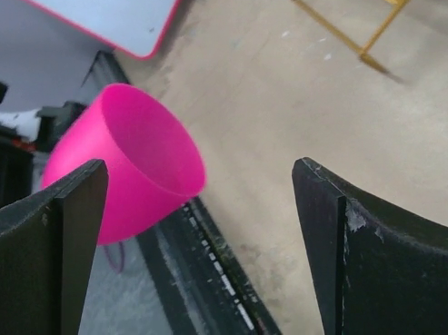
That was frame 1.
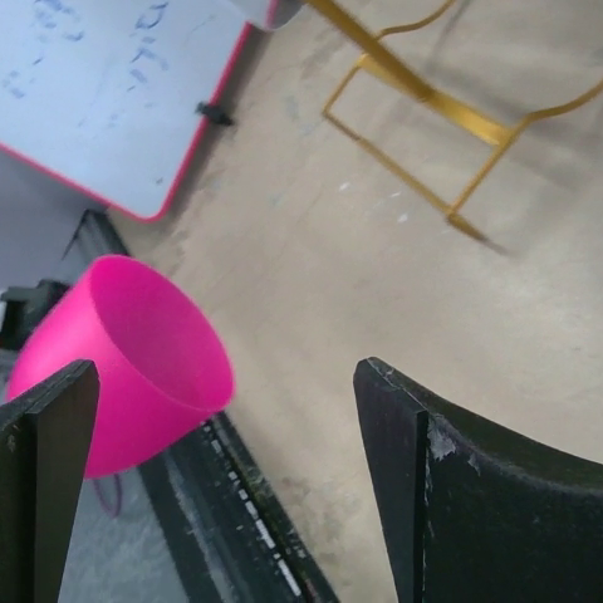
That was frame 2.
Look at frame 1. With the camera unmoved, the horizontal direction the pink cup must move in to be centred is right.
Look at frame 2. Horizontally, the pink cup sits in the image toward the left.
